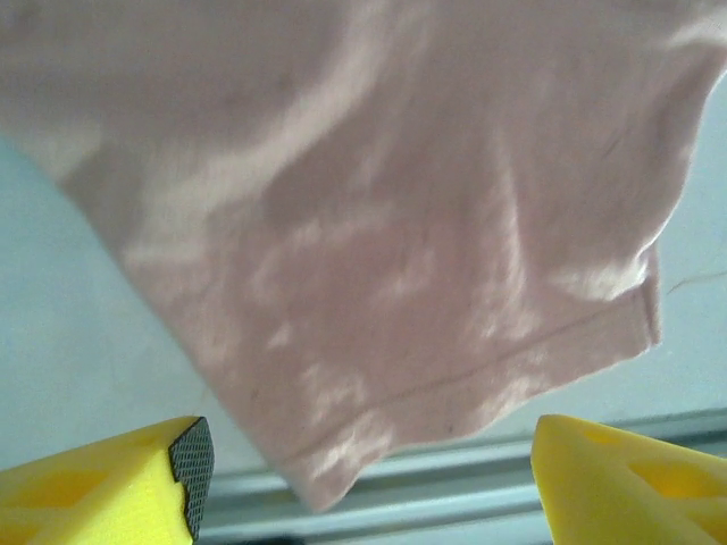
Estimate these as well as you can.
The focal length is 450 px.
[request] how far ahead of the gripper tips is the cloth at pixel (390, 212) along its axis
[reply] around 7.4 cm
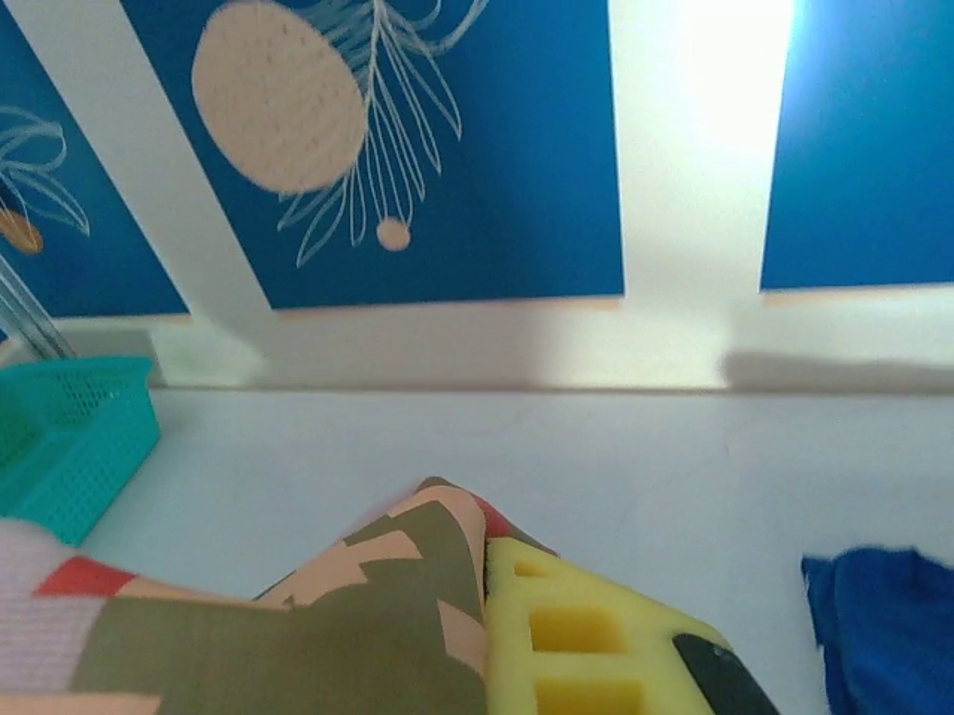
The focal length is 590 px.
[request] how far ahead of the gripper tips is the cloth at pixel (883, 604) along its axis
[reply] around 20.3 cm
